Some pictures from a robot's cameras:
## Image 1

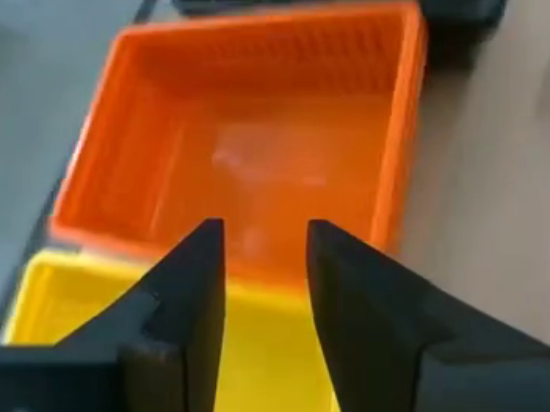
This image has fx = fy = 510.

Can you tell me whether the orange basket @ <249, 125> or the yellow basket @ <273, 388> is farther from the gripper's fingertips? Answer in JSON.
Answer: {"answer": "orange basket"}
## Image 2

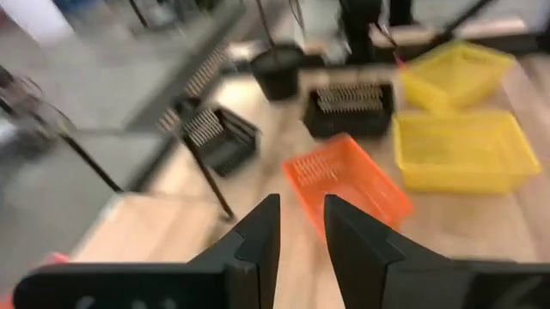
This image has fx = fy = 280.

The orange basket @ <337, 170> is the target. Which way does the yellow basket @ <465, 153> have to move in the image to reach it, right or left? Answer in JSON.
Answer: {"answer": "left"}
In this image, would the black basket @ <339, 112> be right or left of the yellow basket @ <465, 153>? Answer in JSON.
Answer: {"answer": "left"}
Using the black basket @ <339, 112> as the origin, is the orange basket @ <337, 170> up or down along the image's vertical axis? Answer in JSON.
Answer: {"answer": "down"}
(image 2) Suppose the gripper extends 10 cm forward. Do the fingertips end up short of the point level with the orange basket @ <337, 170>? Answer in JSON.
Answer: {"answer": true}
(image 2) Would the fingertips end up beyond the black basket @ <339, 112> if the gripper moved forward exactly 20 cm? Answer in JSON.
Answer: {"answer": false}
